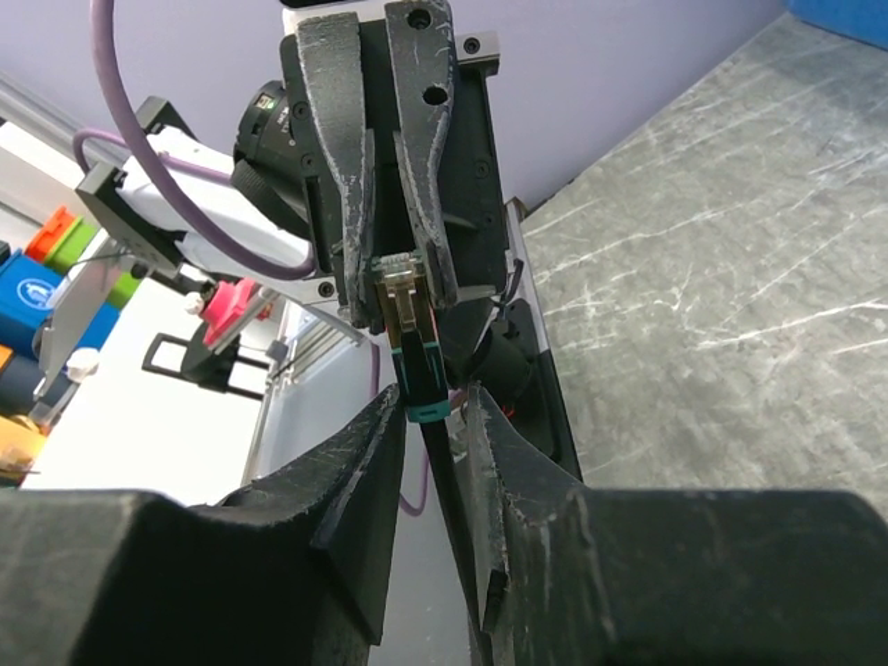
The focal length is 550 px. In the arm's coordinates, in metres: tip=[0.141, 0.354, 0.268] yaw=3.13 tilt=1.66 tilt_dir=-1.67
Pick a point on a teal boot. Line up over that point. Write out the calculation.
Teal boot: at (423, 382)
Spot straight below the gripper: (792, 635)
Offset right in the picture: about 0.011 m, after correcting for the viewing angle (in raw pixels, the point is left of the landing spot)
Offset up in the picture: about -0.010 m, after correcting for the viewing angle (in raw pixels, the point is above the landing spot)
Picture right, in the arm's axes = (cos(yaw), sin(yaw)) = (cos(3.13), sin(3.13)) = (-1.000, 0.012)
Picture up, in the arm's axes = (-sin(yaw), cos(yaw)) = (-0.012, -1.000)
Move = offset right * picture right + offset up * picture up = 0.011 * (-1.000, 0.012) + (-0.010) * (-0.012, -1.000) = (-0.011, 0.010) m
Target = tip + move = (0.141, 0.354) + (-0.011, 0.010) = (0.130, 0.364) m
Distance to move = sqrt((-0.011)^2 + 0.010^2) = 0.015 m
Already lined up (within 0.02 m)? 0.015 < 0.02, so yes
